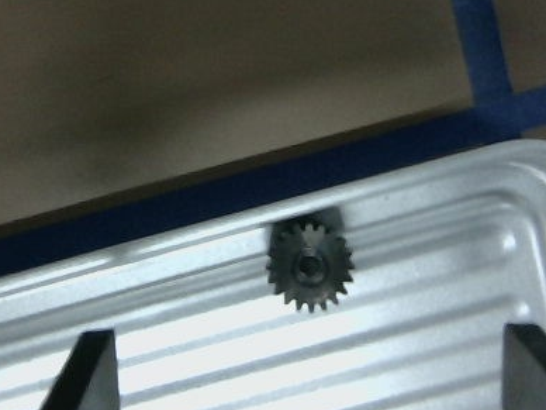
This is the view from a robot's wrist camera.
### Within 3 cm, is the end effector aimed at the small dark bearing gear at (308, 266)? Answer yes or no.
Yes.

